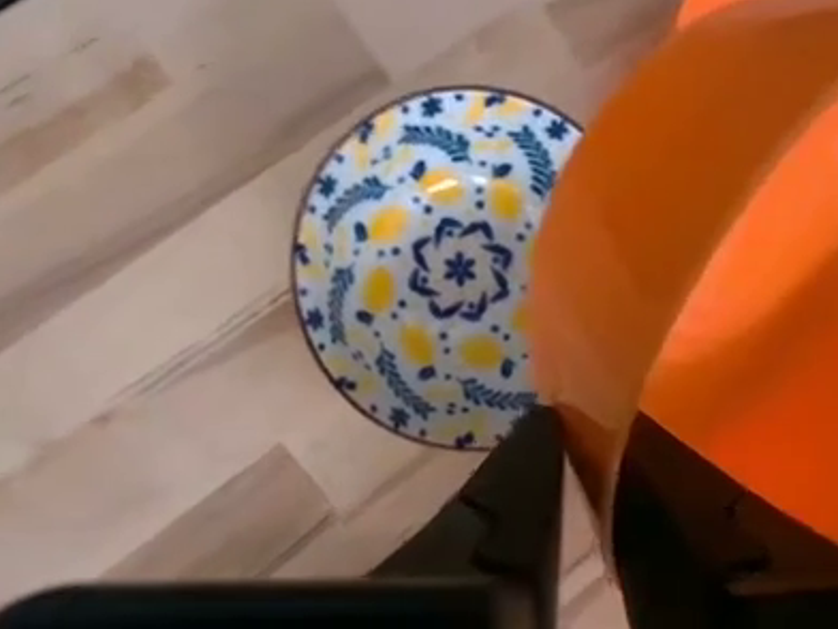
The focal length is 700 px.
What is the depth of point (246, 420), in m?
0.272
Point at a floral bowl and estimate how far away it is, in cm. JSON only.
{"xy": [445, 268], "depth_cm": 27.7}
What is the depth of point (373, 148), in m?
0.235
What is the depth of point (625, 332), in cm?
8.0
